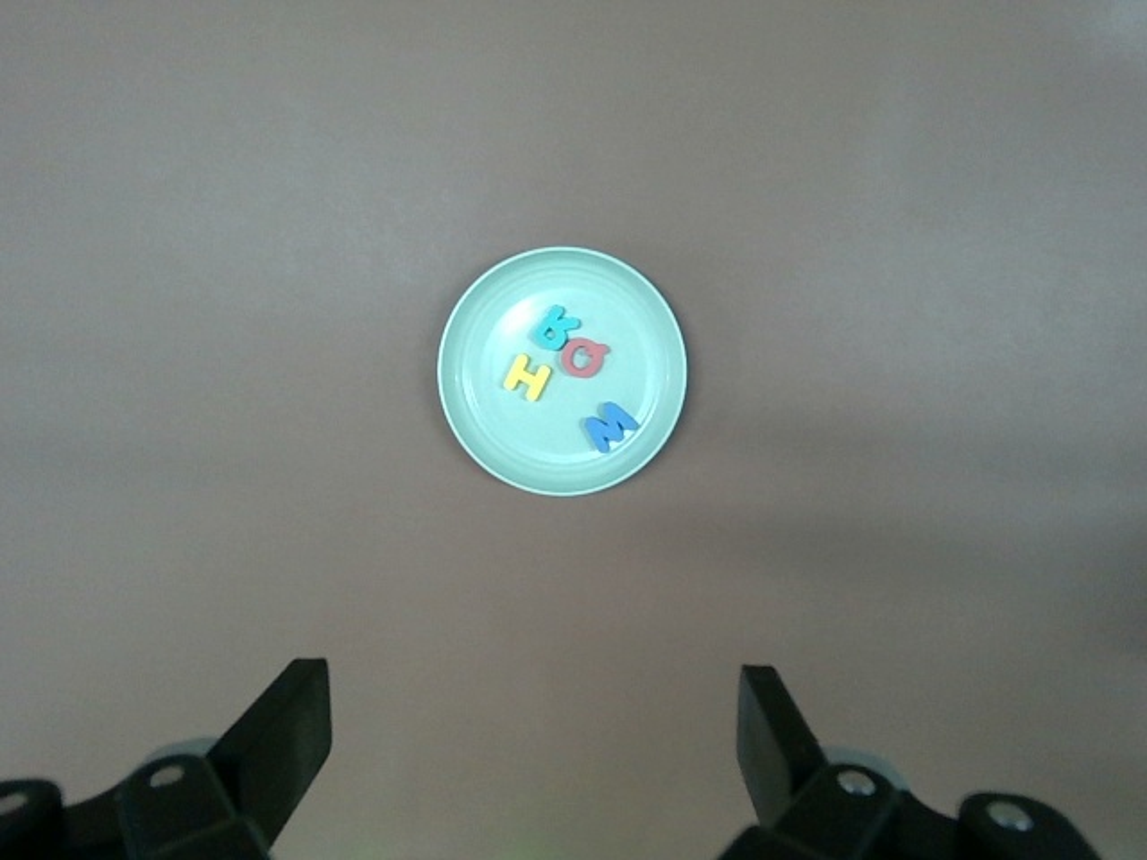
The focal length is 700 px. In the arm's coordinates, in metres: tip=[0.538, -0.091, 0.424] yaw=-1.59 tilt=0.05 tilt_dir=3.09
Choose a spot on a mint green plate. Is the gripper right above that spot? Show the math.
Mint green plate: at (540, 443)
Going straight down, the gripper lands at: (568, 442)
Gap right in the picture ≈ -0.023 m
Gap up in the picture ≈ -0.001 m
Picture right, in the arm's axes = (cos(yaw), sin(yaw)) = (cos(-1.59), sin(-1.59)) = (-0.019, -1.000)
Picture up, in the arm's axes = (-sin(yaw), cos(yaw)) = (1.000, -0.019)
Move = gap right * picture right + gap up * picture up = -0.023 * (-0.019, -1.000) + (-0.001) * (1.000, -0.019) = (-0.001, 0.023) m
Goal = tip + move = (0.538, -0.091) + (-0.001, 0.023) = (0.537, -0.068) m
Distance to move = sqrt((-0.001)^2 + 0.023^2) = 0.023 m
Lined up (within 0.02 m)? 0.023 >= 0.02, so no
